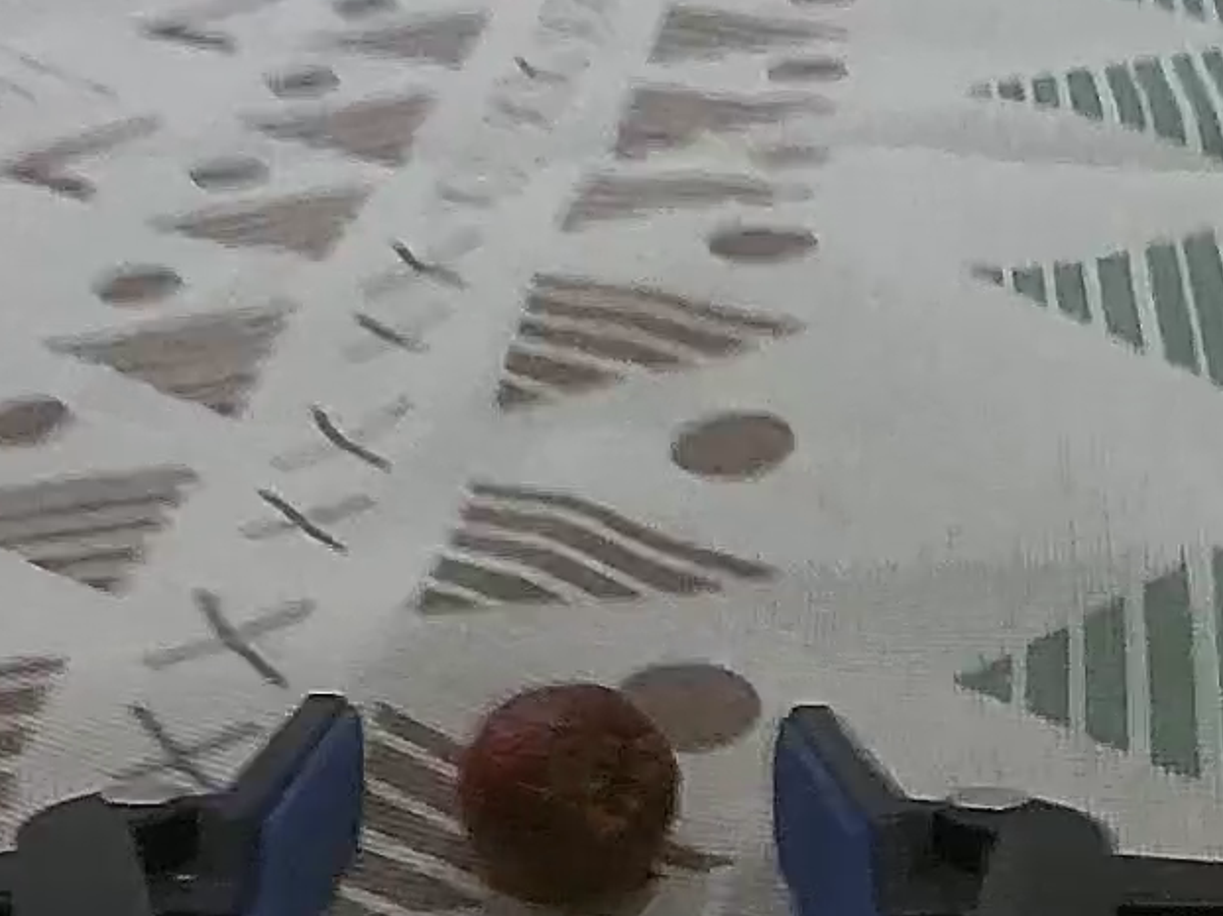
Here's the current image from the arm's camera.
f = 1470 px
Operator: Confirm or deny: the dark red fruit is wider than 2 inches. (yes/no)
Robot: No.
